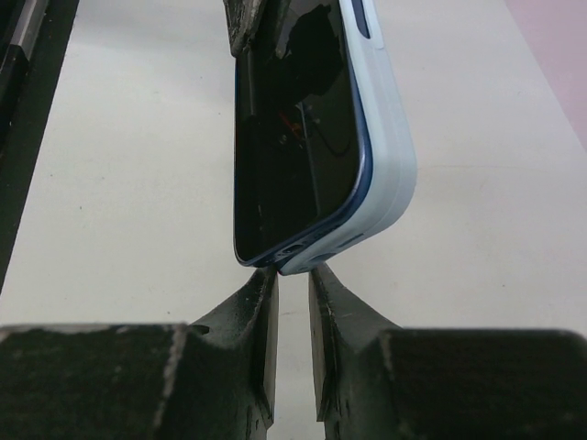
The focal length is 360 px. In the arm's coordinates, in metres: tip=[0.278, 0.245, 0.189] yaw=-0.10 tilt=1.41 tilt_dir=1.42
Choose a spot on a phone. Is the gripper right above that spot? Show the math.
Phone: pixel (325, 158)
Going straight down, the gripper lands at: (294, 262)
Offset right in the image: about -0.012 m, ignoring height (the point only appears right of the landing spot because of the viewpoint)
Offset up in the image: about -0.004 m
Image right, in the arm's axes = (cos(yaw), sin(yaw)) = (cos(-0.10), sin(-0.10)) = (0.995, -0.100)
Image up, in the arm's axes = (-sin(yaw), cos(yaw)) = (0.100, 0.995)
Move = offset right * image right + offset up * image up = -0.012 * (0.995, -0.100) + (-0.004) * (0.100, 0.995) = (-0.012, -0.003) m
Target = tip + move = (0.278, 0.245) + (-0.012, -0.003) = (0.266, 0.242) m
Length of the move = sqrt((-0.012)^2 + (-0.003)^2) = 0.012 m
Lined up (within 0.02 m)? 0.012 < 0.02, so yes
